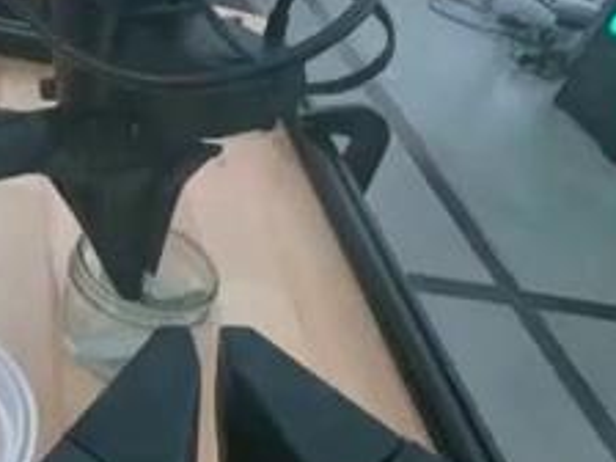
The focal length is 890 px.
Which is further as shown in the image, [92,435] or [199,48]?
[199,48]

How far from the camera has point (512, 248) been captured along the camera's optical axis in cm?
263.6

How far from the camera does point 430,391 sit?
0.481 m

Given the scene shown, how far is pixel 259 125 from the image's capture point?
367 millimetres

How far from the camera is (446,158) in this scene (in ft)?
9.700

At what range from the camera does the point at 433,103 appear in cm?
330.7

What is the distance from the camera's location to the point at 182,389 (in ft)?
0.285

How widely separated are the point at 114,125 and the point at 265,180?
0.853ft

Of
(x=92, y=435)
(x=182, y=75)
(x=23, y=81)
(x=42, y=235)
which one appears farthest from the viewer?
(x=23, y=81)

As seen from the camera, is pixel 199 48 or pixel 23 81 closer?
pixel 199 48

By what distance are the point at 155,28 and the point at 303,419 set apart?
299 millimetres

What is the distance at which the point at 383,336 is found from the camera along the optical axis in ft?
1.724

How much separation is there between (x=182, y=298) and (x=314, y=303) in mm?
123

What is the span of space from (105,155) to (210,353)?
0.437ft

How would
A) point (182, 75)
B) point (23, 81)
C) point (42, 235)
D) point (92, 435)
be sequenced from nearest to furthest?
point (92, 435) < point (182, 75) < point (42, 235) < point (23, 81)

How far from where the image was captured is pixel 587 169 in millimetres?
3298

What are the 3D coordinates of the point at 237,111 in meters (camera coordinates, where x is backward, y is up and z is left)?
(-0.358, 0.047, 0.029)

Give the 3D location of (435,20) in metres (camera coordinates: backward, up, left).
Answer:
(-4.067, 0.907, -0.525)

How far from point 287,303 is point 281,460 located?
0.434 meters

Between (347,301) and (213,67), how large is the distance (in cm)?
22.5

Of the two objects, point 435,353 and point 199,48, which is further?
point 435,353

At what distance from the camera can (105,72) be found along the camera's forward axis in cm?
34.7

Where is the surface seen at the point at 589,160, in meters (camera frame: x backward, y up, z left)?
(-3.354, 0.241, -0.942)
